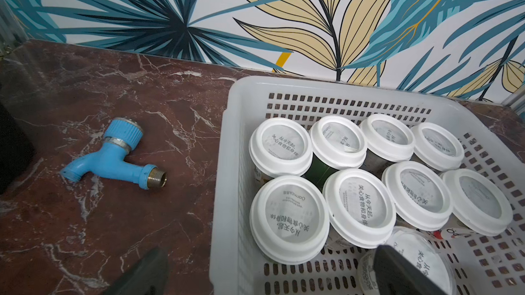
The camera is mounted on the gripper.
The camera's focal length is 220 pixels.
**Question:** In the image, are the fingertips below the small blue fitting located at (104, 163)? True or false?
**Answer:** True

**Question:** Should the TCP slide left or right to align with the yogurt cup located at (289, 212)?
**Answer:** Right

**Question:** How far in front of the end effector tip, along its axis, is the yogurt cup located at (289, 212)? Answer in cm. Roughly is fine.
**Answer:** ~8 cm

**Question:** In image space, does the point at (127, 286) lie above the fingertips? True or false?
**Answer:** False

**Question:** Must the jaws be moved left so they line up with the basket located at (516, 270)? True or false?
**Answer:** False

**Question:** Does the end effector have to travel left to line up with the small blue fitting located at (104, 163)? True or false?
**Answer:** True

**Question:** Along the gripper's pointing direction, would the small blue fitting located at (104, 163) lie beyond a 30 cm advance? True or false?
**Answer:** False

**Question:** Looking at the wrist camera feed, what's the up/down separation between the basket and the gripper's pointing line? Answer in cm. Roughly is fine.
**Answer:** Down 15 cm

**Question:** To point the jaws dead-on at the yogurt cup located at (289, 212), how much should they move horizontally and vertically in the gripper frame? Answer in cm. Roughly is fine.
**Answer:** Right 2 cm; down 6 cm

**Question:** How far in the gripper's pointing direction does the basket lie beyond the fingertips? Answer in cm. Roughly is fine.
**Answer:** ~9 cm

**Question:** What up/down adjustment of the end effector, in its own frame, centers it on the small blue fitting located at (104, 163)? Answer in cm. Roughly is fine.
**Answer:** Down 5 cm

